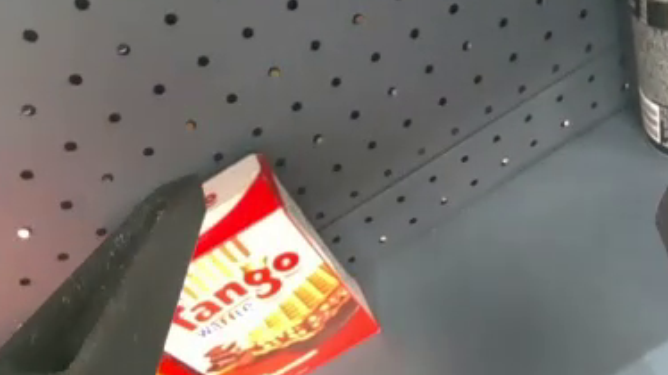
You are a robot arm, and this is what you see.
Can you tell how far the spot at pixel [124, 22] is from the camera? 26.8 cm
In three-dimensional space, how far apart are the spot at pixel [565, 350] and the spot at pixel [370, 359]? 12.1 cm
Compute the depth of the spot at pixel [336, 281] in camera coordinates. 33.7 cm
How far from the camera would you say the spot at pixel [449, 170] is? 39.4 cm
Determine whether the spot at pixel [370, 359] or the spot at pixel [165, 154] is closer to the camera. the spot at pixel [165, 154]
Compute the depth of the spot at pixel [440, 145] in camera coordinates. 37.9 cm
